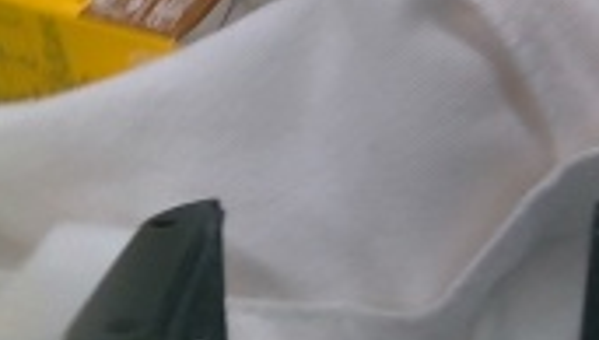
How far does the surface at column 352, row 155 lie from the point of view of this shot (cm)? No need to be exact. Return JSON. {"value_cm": 13}
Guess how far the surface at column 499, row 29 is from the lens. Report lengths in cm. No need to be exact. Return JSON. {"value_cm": 12}
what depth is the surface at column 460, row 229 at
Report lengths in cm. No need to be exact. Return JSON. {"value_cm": 13}
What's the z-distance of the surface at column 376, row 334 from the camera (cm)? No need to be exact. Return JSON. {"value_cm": 13}
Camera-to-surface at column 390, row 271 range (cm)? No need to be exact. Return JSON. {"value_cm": 13}
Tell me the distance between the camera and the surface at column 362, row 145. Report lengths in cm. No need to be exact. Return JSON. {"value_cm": 13}
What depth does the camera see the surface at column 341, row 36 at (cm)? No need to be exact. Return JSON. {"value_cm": 13}
